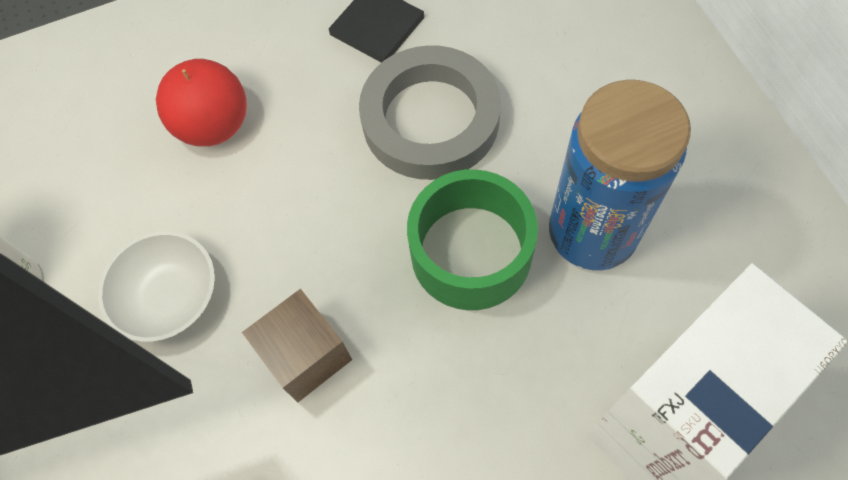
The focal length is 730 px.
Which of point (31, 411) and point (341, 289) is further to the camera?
point (341, 289)

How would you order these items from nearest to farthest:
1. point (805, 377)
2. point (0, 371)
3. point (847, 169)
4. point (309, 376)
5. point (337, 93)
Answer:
1. point (0, 371)
2. point (805, 377)
3. point (309, 376)
4. point (847, 169)
5. point (337, 93)

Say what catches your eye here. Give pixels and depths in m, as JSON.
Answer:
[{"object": "jar", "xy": [617, 172], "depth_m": 0.416}]

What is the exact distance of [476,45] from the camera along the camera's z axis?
63.7cm

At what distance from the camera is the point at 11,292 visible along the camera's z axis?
25.7 centimetres

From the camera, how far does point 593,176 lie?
43.1cm

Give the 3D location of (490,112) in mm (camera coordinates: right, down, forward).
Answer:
(53, -101, 581)

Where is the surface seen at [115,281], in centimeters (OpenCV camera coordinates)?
(-23.0, 3.1, 54.5)

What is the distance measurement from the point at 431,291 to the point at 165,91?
254mm

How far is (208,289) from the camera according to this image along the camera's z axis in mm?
538

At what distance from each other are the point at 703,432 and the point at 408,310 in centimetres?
24.2

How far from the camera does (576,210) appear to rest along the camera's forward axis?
0.477m

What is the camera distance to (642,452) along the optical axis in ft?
1.392

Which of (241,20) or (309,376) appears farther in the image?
(241,20)

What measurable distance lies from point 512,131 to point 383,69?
0.118 m

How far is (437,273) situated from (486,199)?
8.5 cm

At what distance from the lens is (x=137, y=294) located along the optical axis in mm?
554

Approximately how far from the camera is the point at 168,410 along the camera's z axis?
0.522 meters
